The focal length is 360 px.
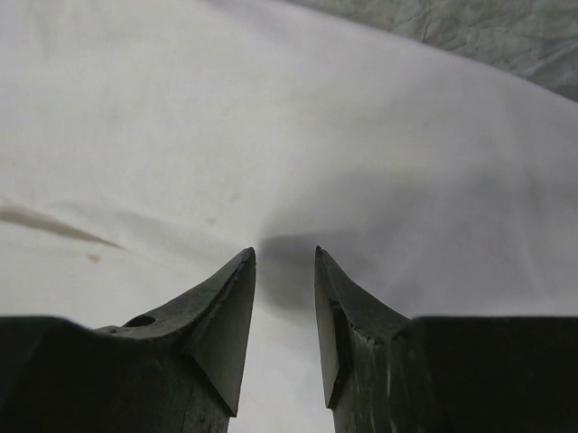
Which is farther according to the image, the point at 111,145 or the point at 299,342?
the point at 299,342

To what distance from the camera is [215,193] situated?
0.525 feet

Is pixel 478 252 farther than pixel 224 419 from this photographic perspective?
Yes

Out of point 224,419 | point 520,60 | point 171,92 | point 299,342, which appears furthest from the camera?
point 299,342

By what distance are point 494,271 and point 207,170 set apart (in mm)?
132

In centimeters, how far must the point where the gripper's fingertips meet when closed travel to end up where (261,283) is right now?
3.0

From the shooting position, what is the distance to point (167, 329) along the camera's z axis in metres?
0.067

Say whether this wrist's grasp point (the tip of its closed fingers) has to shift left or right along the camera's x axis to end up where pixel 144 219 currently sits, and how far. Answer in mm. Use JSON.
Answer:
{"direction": "left", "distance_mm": 68}

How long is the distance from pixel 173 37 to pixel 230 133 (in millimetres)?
43

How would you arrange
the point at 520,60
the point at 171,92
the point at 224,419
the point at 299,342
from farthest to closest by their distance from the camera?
1. the point at 299,342
2. the point at 171,92
3. the point at 520,60
4. the point at 224,419

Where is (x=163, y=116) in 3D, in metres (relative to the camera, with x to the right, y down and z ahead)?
(-0.057, -0.042, 0.151)

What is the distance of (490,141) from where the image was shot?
13.4cm

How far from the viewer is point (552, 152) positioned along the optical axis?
0.431ft

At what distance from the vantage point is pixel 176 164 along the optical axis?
0.519ft

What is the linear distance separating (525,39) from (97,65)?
165 mm

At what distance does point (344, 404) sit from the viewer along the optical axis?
0.218ft

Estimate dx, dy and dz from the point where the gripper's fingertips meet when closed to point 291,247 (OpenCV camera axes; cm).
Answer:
(0.3, -0.3, 1.4)

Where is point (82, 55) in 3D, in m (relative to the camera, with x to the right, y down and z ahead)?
(-0.090, -0.067, 0.148)

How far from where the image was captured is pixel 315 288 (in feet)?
0.537

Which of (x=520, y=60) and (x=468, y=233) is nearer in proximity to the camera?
(x=520, y=60)

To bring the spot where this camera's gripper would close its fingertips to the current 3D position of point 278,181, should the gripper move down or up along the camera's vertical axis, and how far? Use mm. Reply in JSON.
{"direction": "up", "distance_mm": 33}

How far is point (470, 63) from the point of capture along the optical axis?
0.413 feet

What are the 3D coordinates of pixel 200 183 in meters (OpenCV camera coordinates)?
(-0.043, -0.014, 0.159)

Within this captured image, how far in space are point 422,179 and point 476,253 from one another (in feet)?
0.133

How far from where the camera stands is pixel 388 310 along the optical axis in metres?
0.084

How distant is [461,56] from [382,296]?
104 mm

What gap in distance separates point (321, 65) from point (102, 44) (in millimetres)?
91
